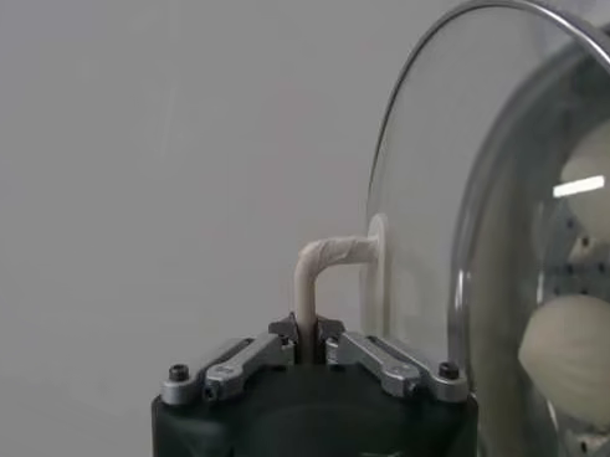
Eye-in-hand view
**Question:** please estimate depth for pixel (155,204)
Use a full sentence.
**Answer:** The z-distance from the camera to pixel (155,204) is 20.0 inches.

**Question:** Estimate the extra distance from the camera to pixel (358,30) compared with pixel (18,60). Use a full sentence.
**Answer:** The depth offset of pixel (358,30) relative to pixel (18,60) is 4.6 inches.

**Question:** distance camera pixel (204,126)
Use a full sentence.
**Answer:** Pixel (204,126) appears at a camera distance of 21.8 inches.

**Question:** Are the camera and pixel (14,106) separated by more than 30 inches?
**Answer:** no

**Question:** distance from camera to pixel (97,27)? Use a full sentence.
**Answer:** From the lens, pixel (97,27) is about 21.6 inches away.

